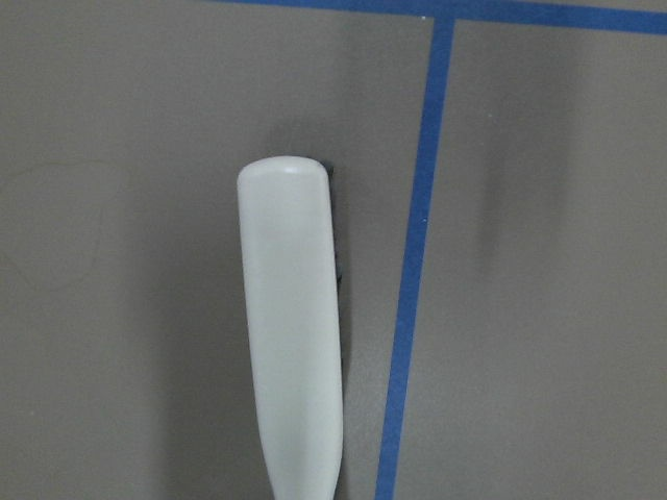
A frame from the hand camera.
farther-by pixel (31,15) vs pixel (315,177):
0.054 m
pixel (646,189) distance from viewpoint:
0.237 m
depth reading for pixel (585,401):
0.252 m
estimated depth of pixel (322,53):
0.240 m
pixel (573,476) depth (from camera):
0.258 m
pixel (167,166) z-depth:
0.253 m
